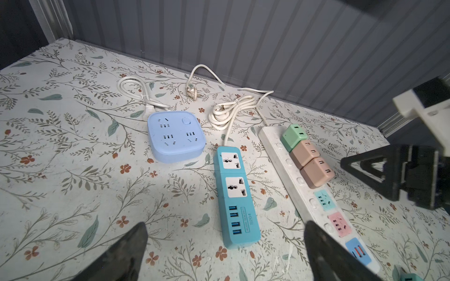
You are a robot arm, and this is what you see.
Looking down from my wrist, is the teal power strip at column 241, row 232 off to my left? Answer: No
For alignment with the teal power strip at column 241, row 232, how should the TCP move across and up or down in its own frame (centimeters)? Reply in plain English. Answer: The sideways and vertical offset from the gripper's axis to the teal power strip at column 241, row 232 is 2.5 centimeters right and 12.4 centimeters down.
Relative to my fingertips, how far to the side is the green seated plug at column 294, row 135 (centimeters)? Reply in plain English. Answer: The lateral offset of the green seated plug at column 294, row 135 from the gripper fingertips is 15.1 centimeters right.
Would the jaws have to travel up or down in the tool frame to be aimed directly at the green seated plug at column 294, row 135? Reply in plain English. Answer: In the gripper's own frame, the vertical direction toward the green seated plug at column 294, row 135 is down.
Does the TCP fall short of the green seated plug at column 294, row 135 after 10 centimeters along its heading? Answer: Yes
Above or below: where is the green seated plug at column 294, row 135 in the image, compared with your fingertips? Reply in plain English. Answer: The green seated plug at column 294, row 135 appears above the fingertips in the image.
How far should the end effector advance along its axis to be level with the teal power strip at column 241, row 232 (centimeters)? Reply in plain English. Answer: Counting only the direction the gripper points, the teal power strip at column 241, row 232 is ahead of the jaw tips by 8.5 centimeters.
